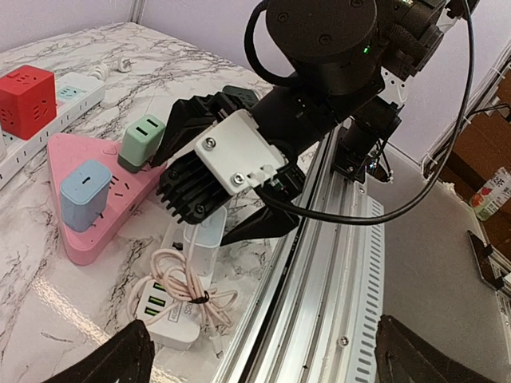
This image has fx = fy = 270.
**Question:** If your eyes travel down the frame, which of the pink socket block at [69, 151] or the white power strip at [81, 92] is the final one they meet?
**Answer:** the pink socket block

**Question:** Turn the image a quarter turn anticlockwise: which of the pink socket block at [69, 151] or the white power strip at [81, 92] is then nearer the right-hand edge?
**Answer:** the pink socket block

